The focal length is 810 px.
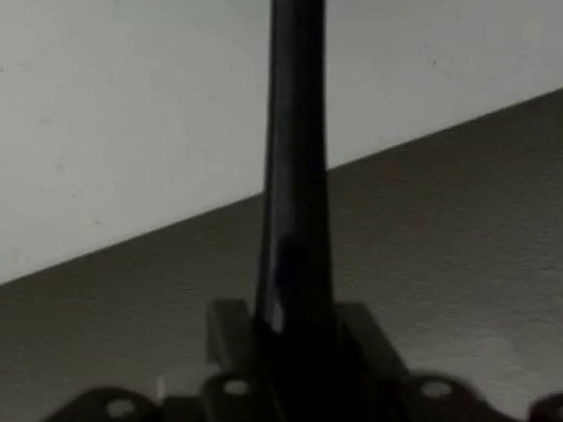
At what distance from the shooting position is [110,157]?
0.29 meters

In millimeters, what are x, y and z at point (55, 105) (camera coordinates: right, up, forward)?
(-77, 36, 274)

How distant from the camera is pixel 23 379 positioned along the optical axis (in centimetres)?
55.4

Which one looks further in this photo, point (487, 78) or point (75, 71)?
point (487, 78)

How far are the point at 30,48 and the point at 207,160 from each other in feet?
0.25

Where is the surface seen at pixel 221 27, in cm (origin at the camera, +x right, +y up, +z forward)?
(-2.0, 5.9, 26.7)

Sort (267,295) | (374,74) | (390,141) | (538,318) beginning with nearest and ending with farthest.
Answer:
1. (267,295)
2. (374,74)
3. (390,141)
4. (538,318)

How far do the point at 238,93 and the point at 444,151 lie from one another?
0.31m

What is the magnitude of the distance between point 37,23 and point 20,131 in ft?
0.14

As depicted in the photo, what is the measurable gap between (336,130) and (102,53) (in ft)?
0.29

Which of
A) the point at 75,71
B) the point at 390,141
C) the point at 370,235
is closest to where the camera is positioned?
the point at 75,71

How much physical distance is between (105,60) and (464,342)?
30.0 centimetres

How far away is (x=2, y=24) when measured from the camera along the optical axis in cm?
25.2

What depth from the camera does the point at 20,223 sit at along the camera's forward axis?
0.30 m

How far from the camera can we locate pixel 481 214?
0.54 metres

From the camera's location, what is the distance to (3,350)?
571 mm

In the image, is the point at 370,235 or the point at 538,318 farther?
the point at 370,235

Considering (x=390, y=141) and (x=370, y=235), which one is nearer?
(x=390, y=141)

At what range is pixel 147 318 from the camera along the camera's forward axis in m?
0.56

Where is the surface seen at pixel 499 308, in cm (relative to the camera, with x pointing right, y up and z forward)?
(12.4, -5.7, 49.6)

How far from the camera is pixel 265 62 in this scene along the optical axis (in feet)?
0.92

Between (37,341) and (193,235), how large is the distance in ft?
0.46

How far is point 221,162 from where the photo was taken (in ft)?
0.99
